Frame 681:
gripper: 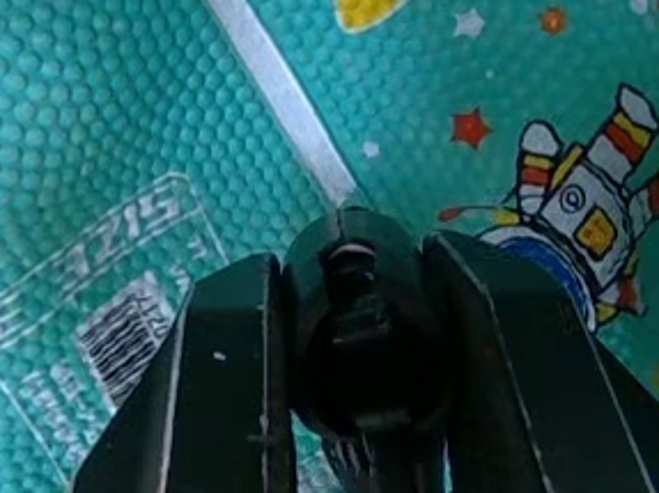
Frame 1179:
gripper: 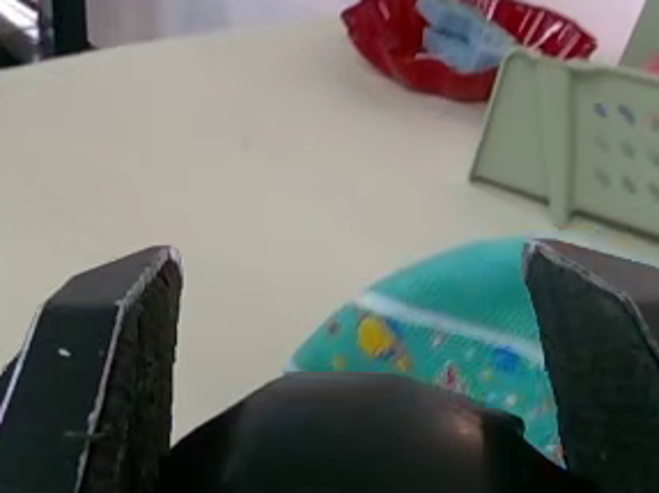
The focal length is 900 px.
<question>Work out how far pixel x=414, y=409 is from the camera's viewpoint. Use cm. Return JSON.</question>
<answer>{"result_cm": 8.2}</answer>
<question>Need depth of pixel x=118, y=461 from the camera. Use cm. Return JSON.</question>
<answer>{"result_cm": 6.9}</answer>
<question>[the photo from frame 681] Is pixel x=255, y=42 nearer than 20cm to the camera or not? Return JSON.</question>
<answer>{"result": true}</answer>
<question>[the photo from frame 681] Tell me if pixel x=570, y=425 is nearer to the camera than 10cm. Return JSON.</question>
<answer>{"result": true}</answer>
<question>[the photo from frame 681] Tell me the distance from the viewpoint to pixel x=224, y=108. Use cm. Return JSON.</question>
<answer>{"result_cm": 10.9}</answer>
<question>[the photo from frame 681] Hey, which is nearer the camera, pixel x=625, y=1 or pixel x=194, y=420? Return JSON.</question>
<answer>{"result": "pixel x=194, y=420"}</answer>
